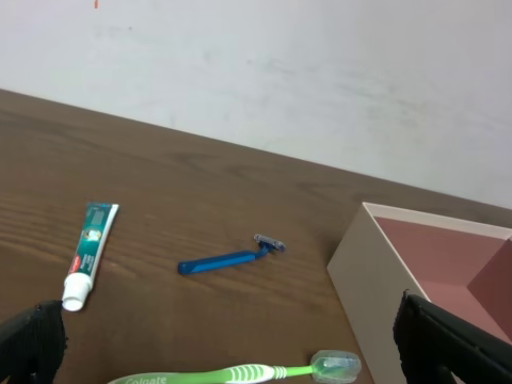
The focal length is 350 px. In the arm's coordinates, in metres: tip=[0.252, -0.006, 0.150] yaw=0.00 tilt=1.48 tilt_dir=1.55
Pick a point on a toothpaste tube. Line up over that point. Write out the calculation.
Toothpaste tube: at (89, 254)
Where the gripper would land: below the image
Gap right in the image ≈ -0.078 m
Gap up in the image ≈ 0.160 m
Image right, in the arm's axes = (cos(yaw), sin(yaw)) = (cos(0.00), sin(0.00)) = (1.000, 0.000)
Image up, in the arm's axes = (-sin(yaw), cos(yaw)) = (0.000, 1.000)
Move = gap right · image right + gap up · image up = -0.078 · (1.000, 0.000) + 0.160 · (0.000, 1.000) = (-0.078, 0.160) m
Target = tip + move = (0.252, -0.006) + (-0.078, 0.160) = (0.174, 0.154) m
Length of the move = √((-0.078)² + 0.160²) = 0.178 m
Already lined up (within 0.02 m)? 0.178 ≥ 0.02, so no
